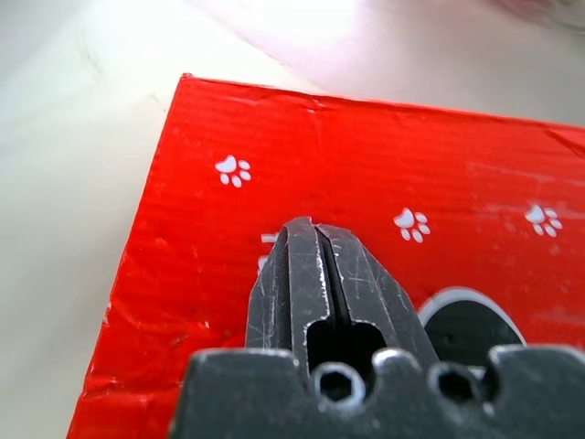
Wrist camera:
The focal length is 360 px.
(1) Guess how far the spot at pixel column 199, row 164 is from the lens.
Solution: 0.118 m.
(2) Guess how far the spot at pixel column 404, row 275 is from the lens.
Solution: 0.112 m.
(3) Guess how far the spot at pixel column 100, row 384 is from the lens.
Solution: 0.090 m.
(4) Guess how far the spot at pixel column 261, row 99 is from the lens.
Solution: 0.129 m.
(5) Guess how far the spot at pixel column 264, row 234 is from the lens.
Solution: 0.112 m.
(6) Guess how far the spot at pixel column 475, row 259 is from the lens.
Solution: 0.118 m.
